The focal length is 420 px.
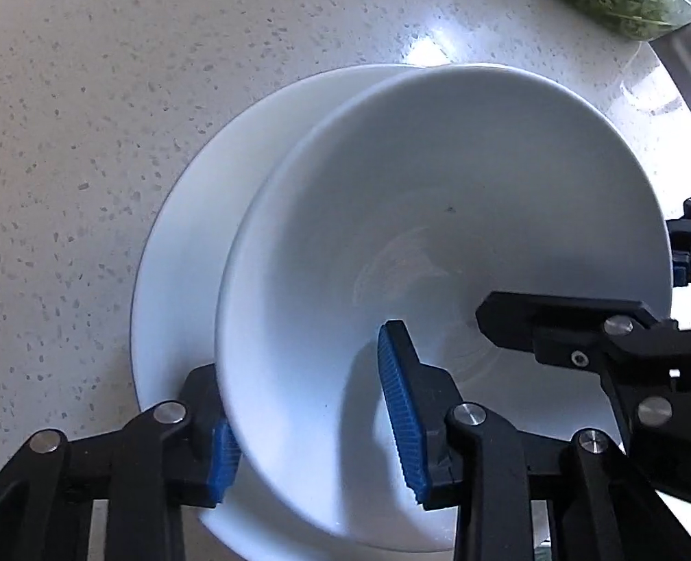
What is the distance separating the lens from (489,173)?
127mm

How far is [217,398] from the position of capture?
0.085 meters

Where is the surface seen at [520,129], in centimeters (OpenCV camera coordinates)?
(5.4, -4.5, 11.5)

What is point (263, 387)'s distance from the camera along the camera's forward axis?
0.089 meters

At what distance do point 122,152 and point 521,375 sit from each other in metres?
0.176

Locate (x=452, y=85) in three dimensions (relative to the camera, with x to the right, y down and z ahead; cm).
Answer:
(2.8, -4.8, 9.5)

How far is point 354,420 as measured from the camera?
0.111 meters

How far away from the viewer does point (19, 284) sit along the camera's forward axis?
0.131 meters

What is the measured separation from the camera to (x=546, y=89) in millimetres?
100

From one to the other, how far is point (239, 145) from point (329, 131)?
3.5 cm

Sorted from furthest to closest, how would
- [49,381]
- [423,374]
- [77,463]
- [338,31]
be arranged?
[338,31] > [49,381] > [423,374] > [77,463]

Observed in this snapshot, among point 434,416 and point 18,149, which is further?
point 18,149

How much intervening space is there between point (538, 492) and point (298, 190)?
0.269 feet

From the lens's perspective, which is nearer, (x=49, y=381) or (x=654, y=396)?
(x=654, y=396)

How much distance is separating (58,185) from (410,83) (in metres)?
0.142

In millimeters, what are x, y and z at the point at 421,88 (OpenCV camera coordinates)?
(19, -46, 92)

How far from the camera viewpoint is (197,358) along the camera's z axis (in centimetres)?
10.0

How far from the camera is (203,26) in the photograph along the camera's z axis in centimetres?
16.4

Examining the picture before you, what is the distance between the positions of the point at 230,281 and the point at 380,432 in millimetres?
61

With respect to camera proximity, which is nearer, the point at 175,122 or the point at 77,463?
the point at 77,463

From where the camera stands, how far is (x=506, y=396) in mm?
140

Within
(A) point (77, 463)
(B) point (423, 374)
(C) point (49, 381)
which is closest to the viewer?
(A) point (77, 463)

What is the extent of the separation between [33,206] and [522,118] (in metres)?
0.185
